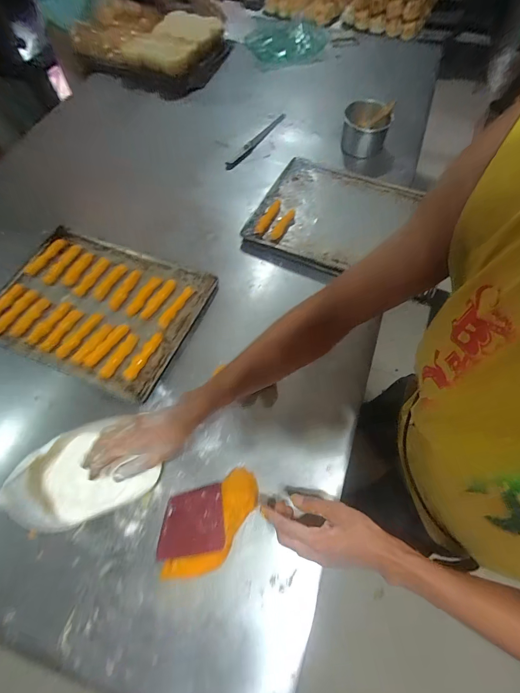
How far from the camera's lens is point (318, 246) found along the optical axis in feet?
2.445

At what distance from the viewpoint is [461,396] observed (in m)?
0.269

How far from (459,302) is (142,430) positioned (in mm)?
383

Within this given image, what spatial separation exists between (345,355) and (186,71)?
3.957 feet

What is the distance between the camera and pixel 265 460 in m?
0.533

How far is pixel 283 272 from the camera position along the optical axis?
0.739 metres

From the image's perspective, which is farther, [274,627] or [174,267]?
[174,267]

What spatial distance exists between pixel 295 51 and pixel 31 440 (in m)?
1.524

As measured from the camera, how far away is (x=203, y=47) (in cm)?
112.3

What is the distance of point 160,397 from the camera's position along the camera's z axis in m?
0.600

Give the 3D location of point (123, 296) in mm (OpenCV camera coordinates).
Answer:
(-295, -101, 698)

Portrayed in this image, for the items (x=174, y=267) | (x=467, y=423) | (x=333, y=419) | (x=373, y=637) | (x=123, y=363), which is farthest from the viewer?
(x=373, y=637)

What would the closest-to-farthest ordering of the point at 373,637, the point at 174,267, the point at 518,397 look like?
the point at 518,397 < the point at 174,267 < the point at 373,637

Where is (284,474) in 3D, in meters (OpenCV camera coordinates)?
(0.045, 0.231, 0.519)

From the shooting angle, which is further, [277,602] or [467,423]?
[277,602]

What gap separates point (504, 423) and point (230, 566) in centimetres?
43.8

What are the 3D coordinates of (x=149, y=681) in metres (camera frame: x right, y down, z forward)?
(-0.150, 0.460, 0.387)

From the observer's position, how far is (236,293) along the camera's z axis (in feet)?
2.317

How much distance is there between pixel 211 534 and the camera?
424mm

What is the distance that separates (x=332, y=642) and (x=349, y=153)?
216.9 cm

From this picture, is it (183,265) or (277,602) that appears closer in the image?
(277,602)

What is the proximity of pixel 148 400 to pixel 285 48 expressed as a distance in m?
1.384

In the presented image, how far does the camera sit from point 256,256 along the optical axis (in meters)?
0.772
